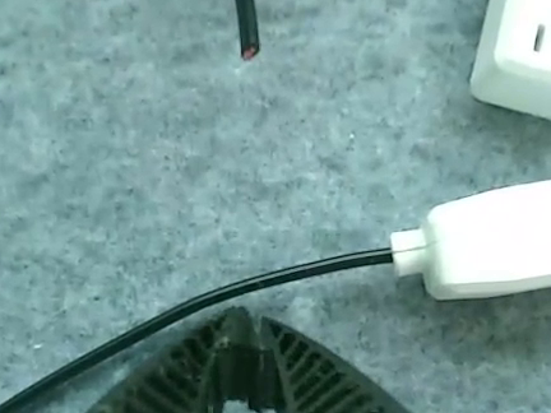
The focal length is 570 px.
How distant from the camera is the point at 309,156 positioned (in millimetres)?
146

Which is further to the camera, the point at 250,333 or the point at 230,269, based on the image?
the point at 230,269

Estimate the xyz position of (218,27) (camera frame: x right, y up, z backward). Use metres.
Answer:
(-0.015, 0.048, -0.155)

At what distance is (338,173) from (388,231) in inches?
0.75

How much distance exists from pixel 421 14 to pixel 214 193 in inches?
2.85

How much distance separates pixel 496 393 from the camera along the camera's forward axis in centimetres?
13.3

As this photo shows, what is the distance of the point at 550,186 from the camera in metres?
0.121

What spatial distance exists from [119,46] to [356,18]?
0.063m

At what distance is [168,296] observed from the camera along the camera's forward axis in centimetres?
14.2

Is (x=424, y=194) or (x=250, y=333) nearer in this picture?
(x=250, y=333)

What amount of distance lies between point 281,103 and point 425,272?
2.25 inches

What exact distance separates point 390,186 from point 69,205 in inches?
3.20

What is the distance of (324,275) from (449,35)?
72 millimetres

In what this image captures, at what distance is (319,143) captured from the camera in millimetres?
147

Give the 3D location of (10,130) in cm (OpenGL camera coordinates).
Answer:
(-6.8, 2.0, -15.2)

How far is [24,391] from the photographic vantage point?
5.42 inches

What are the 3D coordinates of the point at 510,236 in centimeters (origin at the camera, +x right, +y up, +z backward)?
(4.9, -0.6, -11.7)

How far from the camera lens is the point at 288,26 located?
0.154m

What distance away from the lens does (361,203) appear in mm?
143

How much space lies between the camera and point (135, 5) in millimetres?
157
